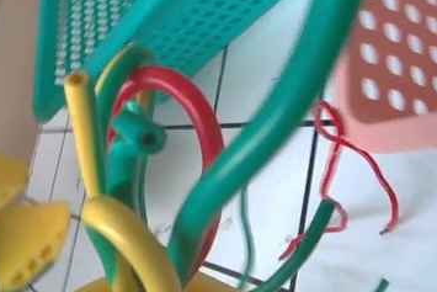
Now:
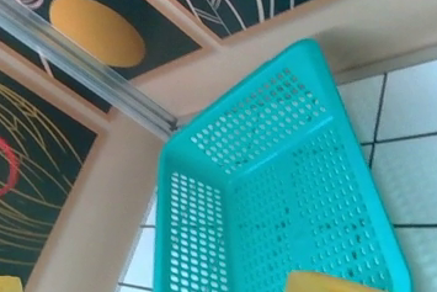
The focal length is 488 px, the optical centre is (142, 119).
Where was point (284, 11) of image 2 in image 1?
out of view
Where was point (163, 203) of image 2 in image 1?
out of view
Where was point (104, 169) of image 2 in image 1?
out of view
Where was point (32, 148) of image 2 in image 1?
out of view
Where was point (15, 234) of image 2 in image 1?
out of view
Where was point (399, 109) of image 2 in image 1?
out of view
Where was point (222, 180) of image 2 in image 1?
out of view
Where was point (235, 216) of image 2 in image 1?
out of view
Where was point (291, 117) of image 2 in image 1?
out of view
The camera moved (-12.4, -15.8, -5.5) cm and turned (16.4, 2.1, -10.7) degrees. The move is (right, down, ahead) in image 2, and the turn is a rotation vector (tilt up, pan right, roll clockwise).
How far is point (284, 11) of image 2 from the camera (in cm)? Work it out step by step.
In image 1: out of view, so can't triangulate
Depth by eye ≈ 61.5 cm
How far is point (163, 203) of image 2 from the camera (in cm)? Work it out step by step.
In image 1: out of view, so can't triangulate
Depth by eye ≈ 60.9 cm
